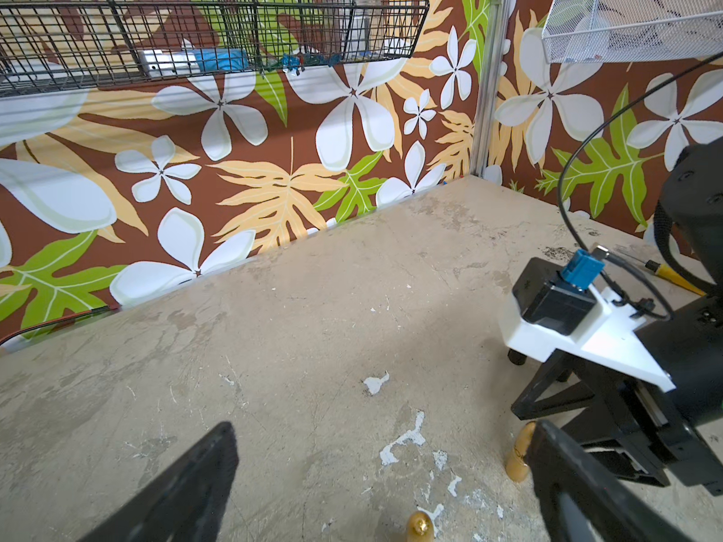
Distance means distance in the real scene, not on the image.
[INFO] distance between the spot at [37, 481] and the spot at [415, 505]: 34.7 centimeters
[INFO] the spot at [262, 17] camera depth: 44.4 centimeters
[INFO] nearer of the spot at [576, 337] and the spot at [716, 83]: the spot at [576, 337]
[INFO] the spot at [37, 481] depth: 30.9 centimeters
